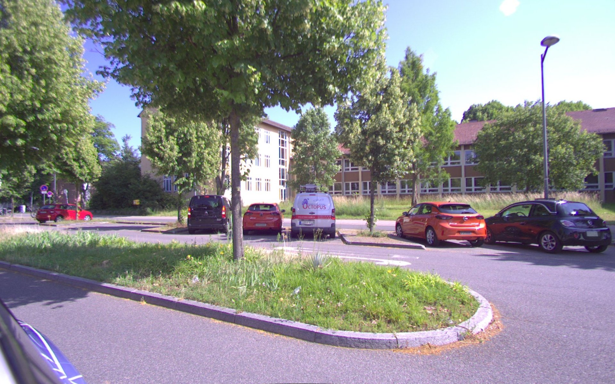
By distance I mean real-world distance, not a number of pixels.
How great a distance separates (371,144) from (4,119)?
1113 cm

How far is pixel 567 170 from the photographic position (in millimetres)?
25907

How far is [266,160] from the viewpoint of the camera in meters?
48.2

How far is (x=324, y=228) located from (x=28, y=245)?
8.77m

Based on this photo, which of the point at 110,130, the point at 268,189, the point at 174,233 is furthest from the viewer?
the point at 110,130

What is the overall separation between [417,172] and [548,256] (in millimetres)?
4839

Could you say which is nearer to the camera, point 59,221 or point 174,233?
point 174,233

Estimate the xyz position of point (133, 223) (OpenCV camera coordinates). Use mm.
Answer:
(-12725, 2347, 23985)

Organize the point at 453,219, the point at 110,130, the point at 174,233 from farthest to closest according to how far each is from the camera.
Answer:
1. the point at 110,130
2. the point at 174,233
3. the point at 453,219

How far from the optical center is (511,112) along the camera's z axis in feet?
92.8

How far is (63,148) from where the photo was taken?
493 inches

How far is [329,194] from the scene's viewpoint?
12327 mm

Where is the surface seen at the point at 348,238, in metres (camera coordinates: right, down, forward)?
(1.68, 1.70, 11.65)

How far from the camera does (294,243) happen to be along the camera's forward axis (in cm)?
1116

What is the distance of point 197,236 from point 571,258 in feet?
40.7

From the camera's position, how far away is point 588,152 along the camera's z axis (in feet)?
86.2

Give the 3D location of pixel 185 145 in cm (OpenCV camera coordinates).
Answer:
(-647, -244, 1766)

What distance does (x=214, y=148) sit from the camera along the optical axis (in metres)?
18.4

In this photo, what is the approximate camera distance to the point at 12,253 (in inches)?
305

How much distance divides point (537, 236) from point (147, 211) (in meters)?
30.8

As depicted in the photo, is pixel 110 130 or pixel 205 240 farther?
pixel 110 130

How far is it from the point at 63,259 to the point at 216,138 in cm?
1225
